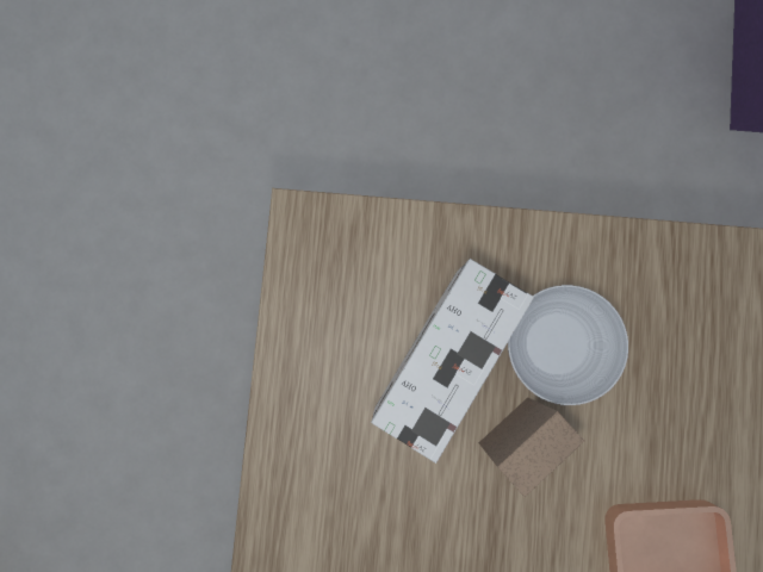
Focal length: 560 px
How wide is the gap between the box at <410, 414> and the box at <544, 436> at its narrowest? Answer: about 5.4 cm
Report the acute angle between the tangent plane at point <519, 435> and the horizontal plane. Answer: about 90 deg
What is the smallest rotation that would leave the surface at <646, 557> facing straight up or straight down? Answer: about 0 deg
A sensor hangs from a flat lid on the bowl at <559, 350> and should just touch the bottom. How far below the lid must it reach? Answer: about 4.5 cm
